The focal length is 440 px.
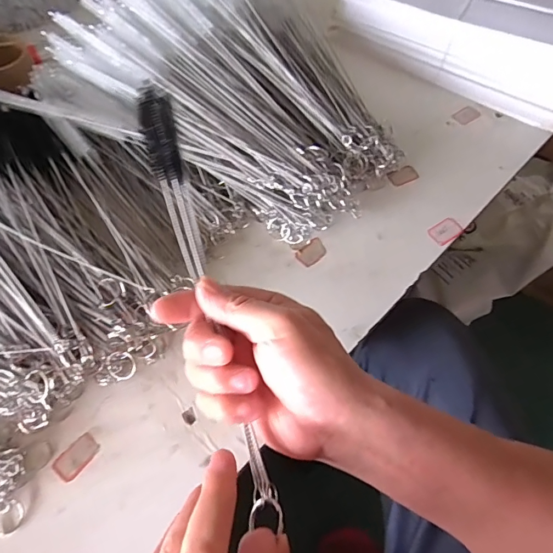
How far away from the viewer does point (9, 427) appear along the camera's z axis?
0.366 metres

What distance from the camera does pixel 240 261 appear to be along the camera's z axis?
468 millimetres

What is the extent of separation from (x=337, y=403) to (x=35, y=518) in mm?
273

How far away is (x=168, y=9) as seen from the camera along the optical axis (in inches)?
18.69

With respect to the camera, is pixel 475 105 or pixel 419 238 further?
pixel 475 105

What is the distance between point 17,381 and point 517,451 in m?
0.365

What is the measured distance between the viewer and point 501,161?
0.539 metres

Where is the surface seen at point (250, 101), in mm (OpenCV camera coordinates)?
(-29, -192, 483)

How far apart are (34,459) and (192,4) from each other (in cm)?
47.4

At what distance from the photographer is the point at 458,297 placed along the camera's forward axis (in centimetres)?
102.9

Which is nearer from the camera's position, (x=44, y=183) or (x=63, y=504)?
(x=63, y=504)

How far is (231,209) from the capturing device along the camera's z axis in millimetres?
470

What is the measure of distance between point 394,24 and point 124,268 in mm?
479

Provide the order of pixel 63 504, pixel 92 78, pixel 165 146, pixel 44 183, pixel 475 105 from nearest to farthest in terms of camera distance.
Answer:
pixel 165 146 < pixel 63 504 < pixel 44 183 < pixel 92 78 < pixel 475 105

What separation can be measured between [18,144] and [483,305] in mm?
959

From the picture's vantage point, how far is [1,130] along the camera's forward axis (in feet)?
1.417

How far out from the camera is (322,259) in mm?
467

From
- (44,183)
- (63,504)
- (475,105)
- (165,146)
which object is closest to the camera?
(165,146)

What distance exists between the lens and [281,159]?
1.523ft

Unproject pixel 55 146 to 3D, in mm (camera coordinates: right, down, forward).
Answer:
(-229, -134, 456)

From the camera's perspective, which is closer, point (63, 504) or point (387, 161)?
point (63, 504)

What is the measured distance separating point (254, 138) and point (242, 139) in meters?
0.013

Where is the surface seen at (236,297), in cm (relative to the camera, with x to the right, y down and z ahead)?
(-2.5, 1.3, 27.0)
